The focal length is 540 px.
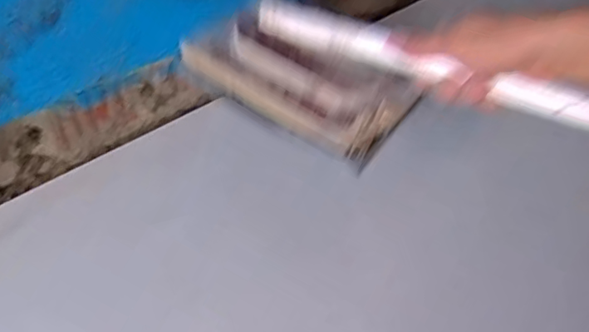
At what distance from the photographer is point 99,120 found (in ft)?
2.186

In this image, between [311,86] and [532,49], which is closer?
[532,49]

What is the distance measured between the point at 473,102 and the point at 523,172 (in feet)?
1.257

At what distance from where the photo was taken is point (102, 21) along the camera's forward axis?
556mm

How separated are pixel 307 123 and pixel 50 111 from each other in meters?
0.315

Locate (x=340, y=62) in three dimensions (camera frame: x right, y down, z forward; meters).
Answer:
(0.046, -0.104, 0.549)

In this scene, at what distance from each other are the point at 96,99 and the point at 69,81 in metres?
0.063

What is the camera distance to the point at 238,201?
77.5 centimetres

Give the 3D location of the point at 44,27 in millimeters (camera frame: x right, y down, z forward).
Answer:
(-242, -133, 514)

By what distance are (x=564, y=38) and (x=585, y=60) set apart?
23 millimetres

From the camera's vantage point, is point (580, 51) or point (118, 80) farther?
point (118, 80)

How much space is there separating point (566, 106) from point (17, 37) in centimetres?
48.8

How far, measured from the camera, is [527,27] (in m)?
0.421

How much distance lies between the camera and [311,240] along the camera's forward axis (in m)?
0.802

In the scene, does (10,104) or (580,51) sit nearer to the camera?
(580,51)

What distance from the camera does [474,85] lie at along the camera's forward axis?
460mm

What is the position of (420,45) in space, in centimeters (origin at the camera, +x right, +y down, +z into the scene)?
(10.8, -10.4, 47.1)

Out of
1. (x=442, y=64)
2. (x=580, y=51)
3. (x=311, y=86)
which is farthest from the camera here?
(x=311, y=86)

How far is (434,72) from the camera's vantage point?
1.556 ft

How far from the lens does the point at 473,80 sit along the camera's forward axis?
1.501ft

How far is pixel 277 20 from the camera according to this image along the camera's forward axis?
0.545 metres

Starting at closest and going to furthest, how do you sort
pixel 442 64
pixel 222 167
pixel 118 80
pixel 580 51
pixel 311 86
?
pixel 580 51 → pixel 442 64 → pixel 311 86 → pixel 118 80 → pixel 222 167

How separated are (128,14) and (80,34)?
5.5 centimetres
